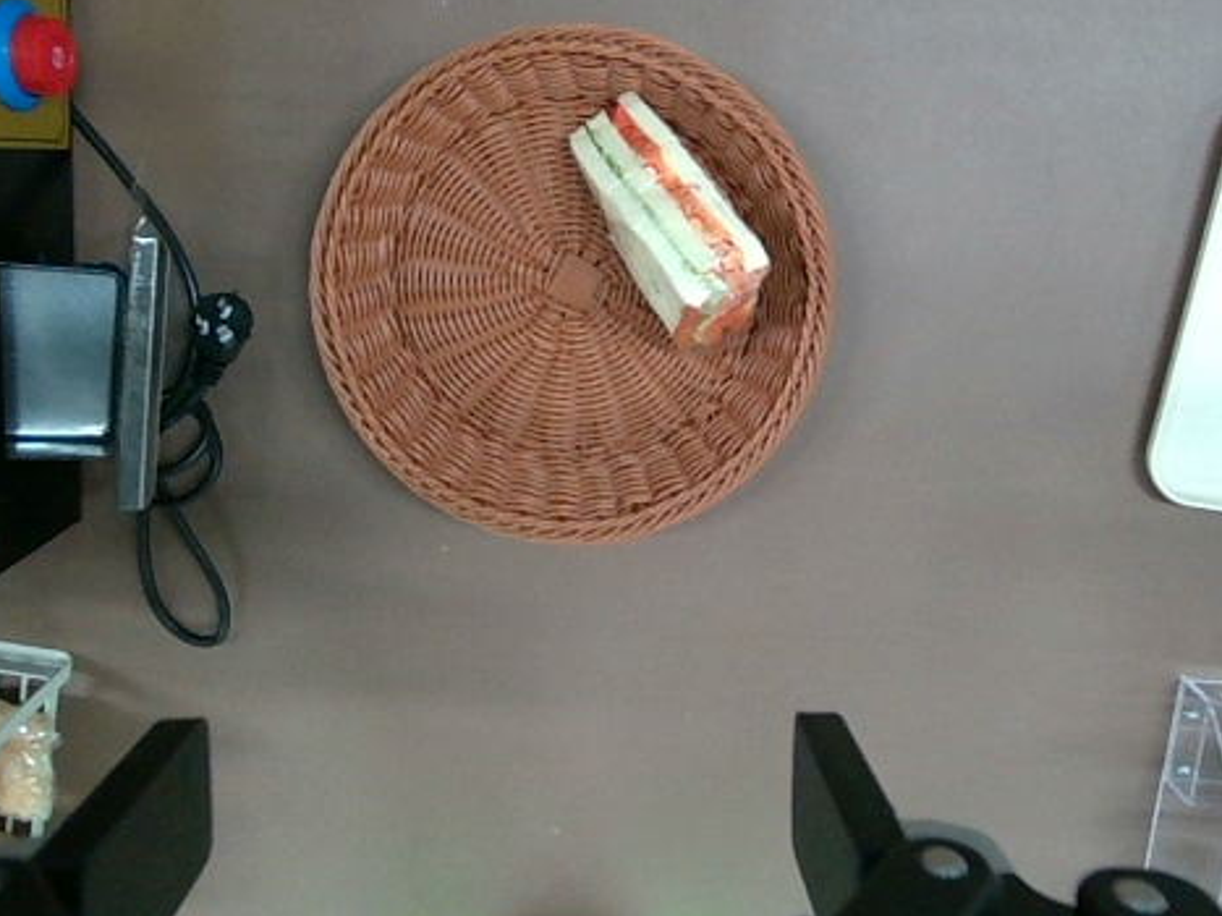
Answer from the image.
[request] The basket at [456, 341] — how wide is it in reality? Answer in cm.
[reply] Roughly 29.4 centimetres.
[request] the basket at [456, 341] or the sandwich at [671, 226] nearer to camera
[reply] The sandwich.
